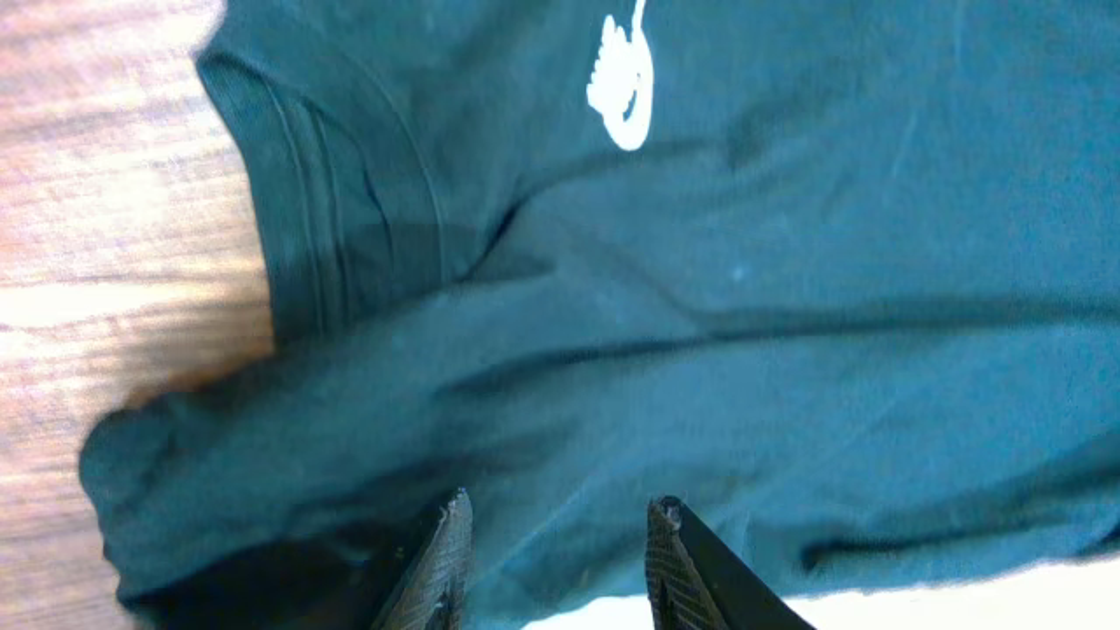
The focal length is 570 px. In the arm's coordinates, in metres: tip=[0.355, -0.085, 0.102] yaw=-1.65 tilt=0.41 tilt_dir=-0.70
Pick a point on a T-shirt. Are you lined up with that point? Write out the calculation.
T-shirt: at (690, 242)
Where the gripper would land: (482, 373)
Offset right in the image ≈ 0.078 m
Offset up in the image ≈ 0.047 m
Image right, in the arm's axes = (cos(yaw), sin(yaw)) = (cos(-1.65), sin(-1.65)) = (-0.079, -0.997)
Image up, in the arm's axes = (-sin(yaw), cos(yaw)) = (0.997, -0.079)
Move = offset right × image right + offset up × image up = 0.078 × (-0.079, -0.997) + 0.047 × (0.997, -0.079) = (0.041, -0.081) m
New position = tip + move = (0.355, -0.085) + (0.041, -0.081) = (0.396, -0.166) m
Length of the move = √(0.041² + (-0.081)²) = 0.091 m
Lined up (within 0.02 m)? 0.091 ≥ 0.02, so no
